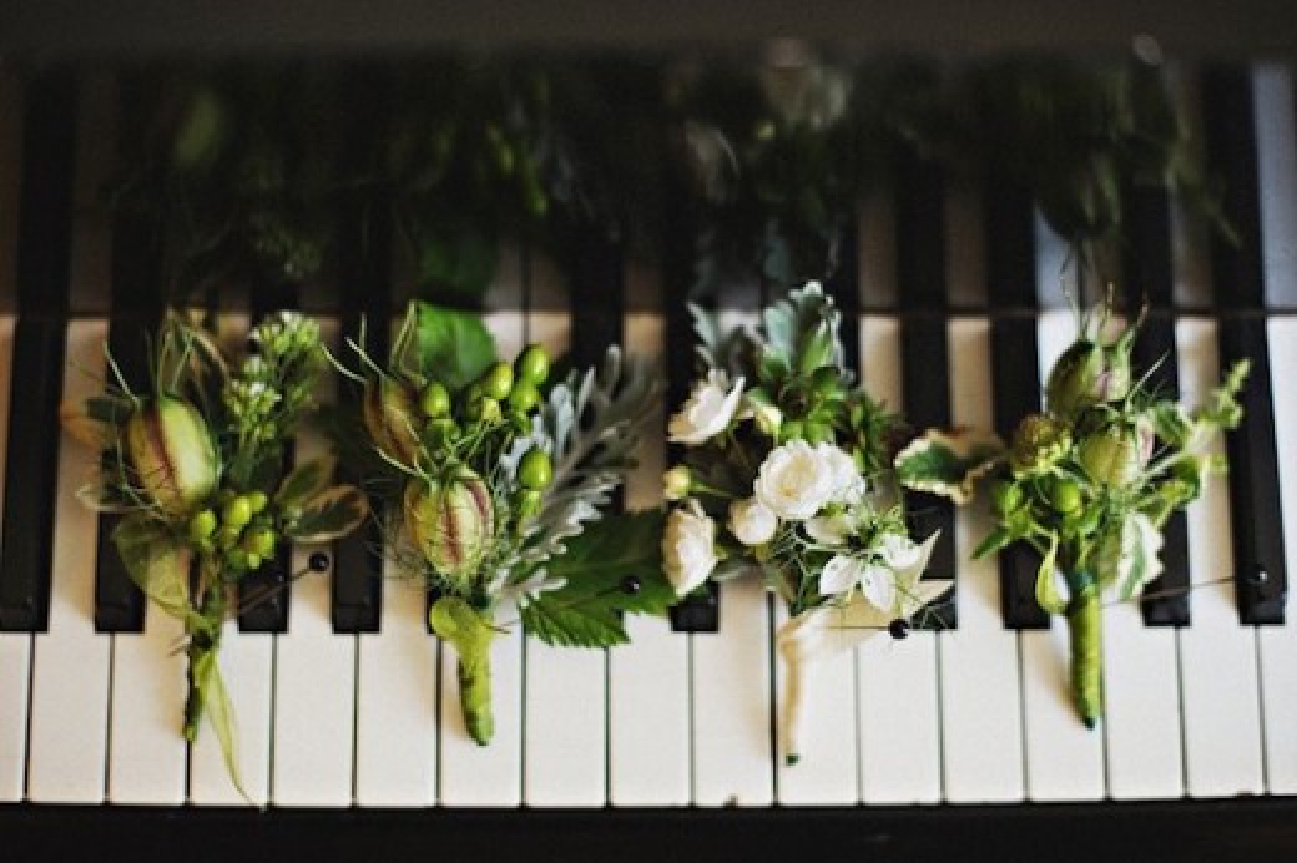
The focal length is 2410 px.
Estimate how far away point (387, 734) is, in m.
0.672
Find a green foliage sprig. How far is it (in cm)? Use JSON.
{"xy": [213, 482], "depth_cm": 65.8}
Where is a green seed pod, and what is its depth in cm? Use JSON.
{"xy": [170, 455], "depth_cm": 64.9}
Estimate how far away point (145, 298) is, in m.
0.677
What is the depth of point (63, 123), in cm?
61.0
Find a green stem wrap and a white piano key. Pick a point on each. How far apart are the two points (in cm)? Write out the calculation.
Green stem wrap: pixel (1086, 647), depth: about 66.6 cm
White piano key: pixel (562, 682), depth: about 67.3 cm
Gap in the image plane: about 14.6 cm
Depth gap = 67.3 - 66.6 = 0.7 cm
Total distance = sqrt(gap in the image plane^2 + depth gap^2) = sqrt(14.6^2 + 0.7^2) = 14.6 cm
